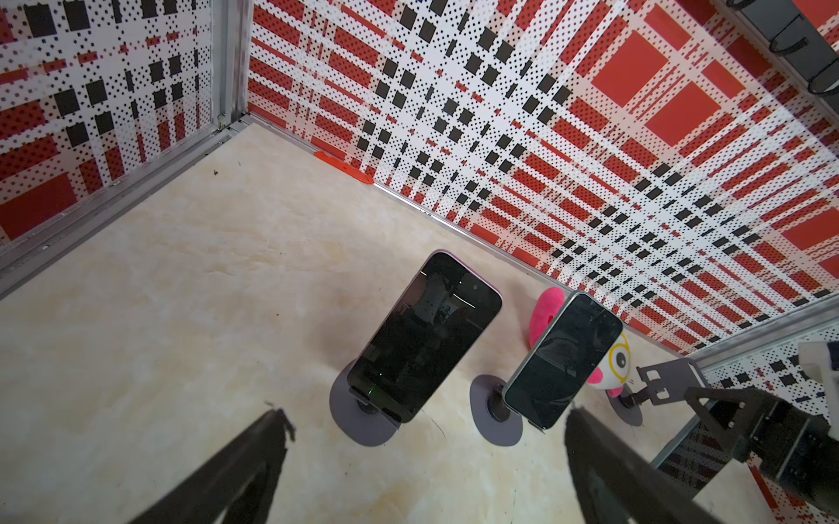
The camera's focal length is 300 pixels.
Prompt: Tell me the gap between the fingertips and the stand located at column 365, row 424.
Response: Roughly 0.247 m.

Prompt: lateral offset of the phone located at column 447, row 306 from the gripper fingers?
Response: 0.020 m right, approximately.

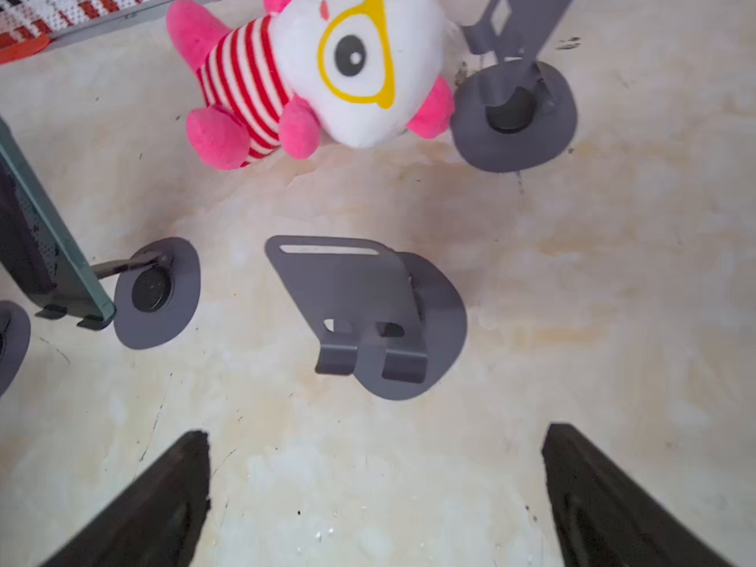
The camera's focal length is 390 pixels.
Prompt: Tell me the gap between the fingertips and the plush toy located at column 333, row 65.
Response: Roughly 0.205 m.

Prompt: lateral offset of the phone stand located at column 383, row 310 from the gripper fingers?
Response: 0.005 m right, approximately.

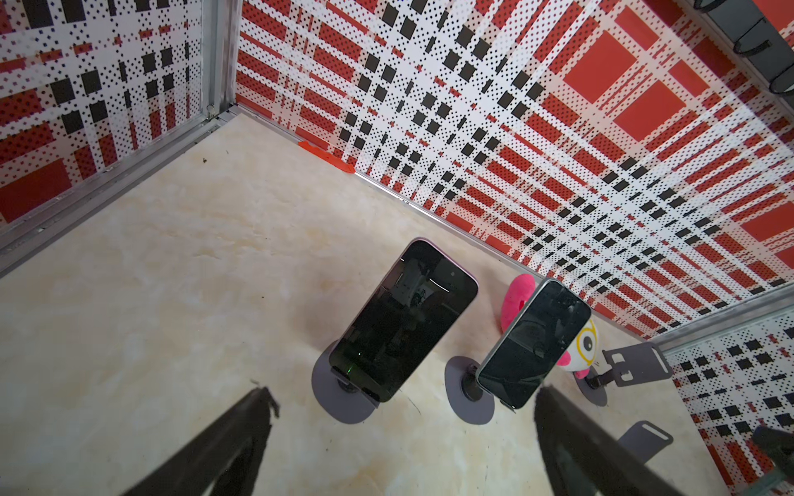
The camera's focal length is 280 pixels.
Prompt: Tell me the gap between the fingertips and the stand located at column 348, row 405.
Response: Roughly 0.245 m.

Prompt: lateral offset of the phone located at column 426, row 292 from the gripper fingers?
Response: 0.022 m right, approximately.

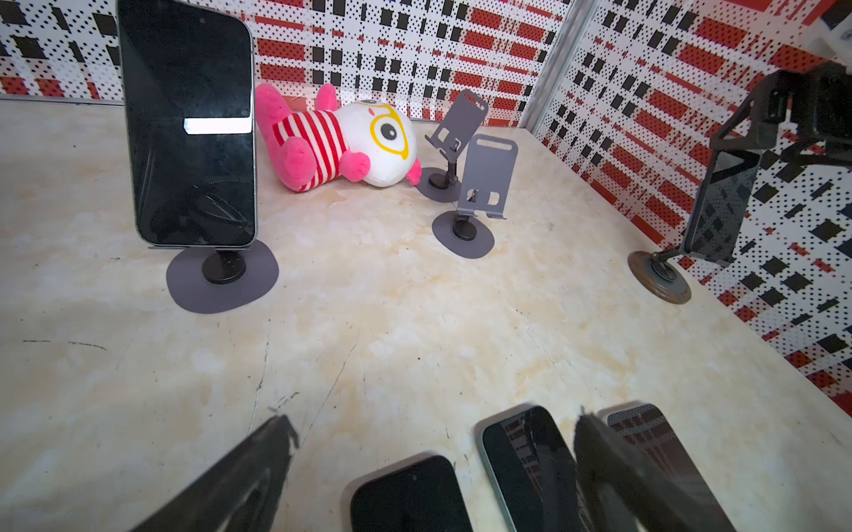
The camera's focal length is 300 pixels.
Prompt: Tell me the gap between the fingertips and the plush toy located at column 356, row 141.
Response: Roughly 0.337 m.

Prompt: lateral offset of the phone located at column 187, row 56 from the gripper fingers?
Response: 0.156 m left, approximately.

